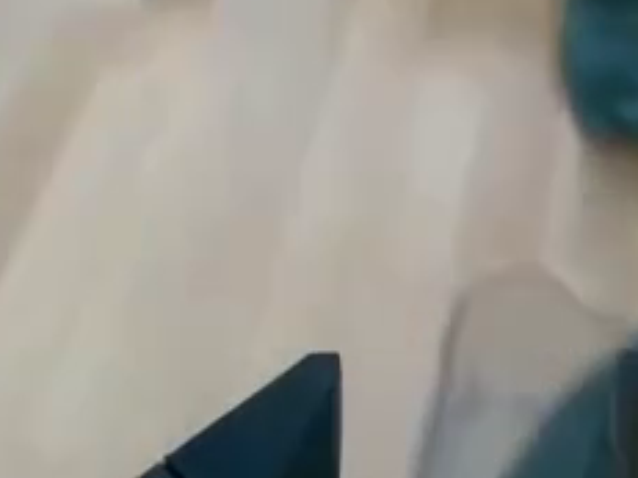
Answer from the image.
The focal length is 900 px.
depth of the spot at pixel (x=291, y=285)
49.1 centimetres.

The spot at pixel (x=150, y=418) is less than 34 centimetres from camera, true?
No.

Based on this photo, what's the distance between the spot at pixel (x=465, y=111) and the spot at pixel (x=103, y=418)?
27.8 centimetres.

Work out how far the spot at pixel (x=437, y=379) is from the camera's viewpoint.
46.4 centimetres.

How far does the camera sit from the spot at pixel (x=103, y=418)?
45.2 centimetres.

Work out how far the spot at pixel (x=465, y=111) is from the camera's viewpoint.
55.2 centimetres.

